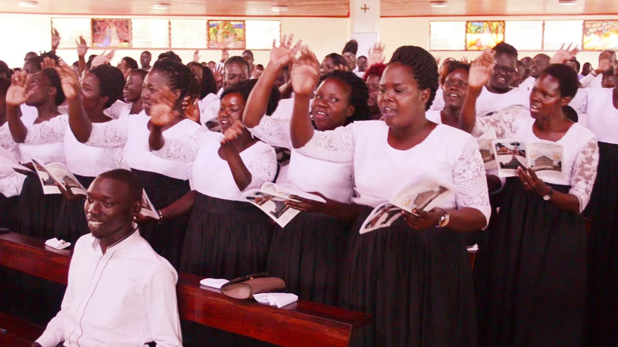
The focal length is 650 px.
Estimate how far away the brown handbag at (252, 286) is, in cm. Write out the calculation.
Edge pixels: (222, 293), (281, 279)
Actual size ≈ 26.2 cm
Size in the image = √((281 − 222)² + (293 − 279)²) = 61 px
Distance from the camera = focal length × actual size / size in the image = 650 × 26.2 / 61 = 279.2 cm
